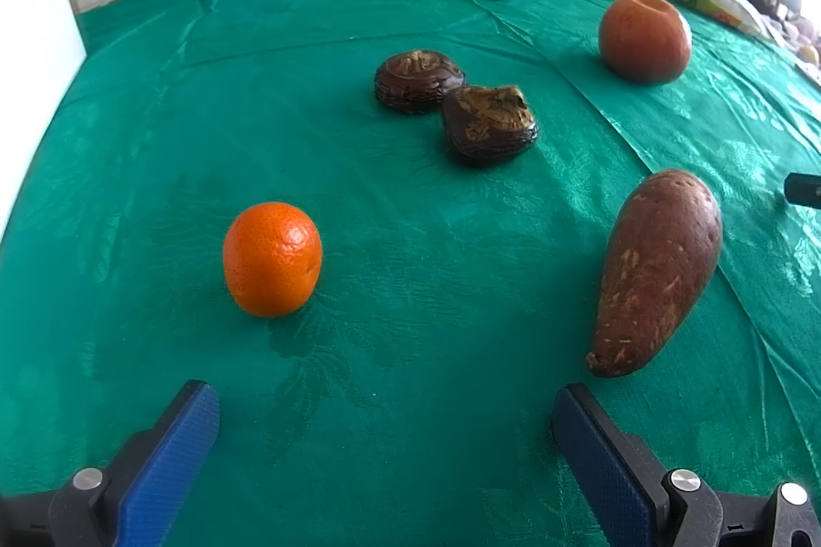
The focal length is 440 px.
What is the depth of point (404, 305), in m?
0.136
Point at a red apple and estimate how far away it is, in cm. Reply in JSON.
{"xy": [646, 36], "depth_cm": 20.6}
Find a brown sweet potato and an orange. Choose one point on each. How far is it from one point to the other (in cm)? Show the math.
Brown sweet potato: at (666, 237), depth ≈ 10.9 cm
Orange: at (272, 247), depth ≈ 11.5 cm
Difference in the image plane ≈ 11.3 cm
Depth difference = 11.5 - 10.9 = 0.6 cm
Total distance = √(difference in the image plane² + depth difference²) = √(11.3² + 0.6²) = 11.3 cm
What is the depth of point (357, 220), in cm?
15.8
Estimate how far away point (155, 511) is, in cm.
7.0
